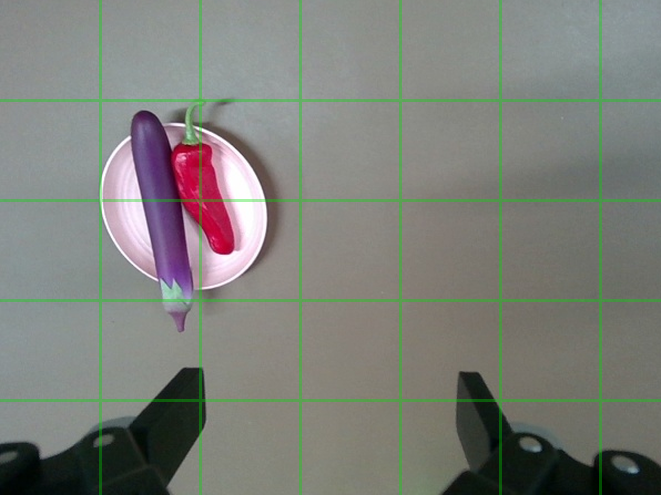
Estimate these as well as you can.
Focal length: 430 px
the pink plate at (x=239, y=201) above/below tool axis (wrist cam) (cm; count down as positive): -7
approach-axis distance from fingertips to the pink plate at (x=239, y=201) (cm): 35
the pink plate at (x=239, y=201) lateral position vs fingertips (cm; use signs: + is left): 13
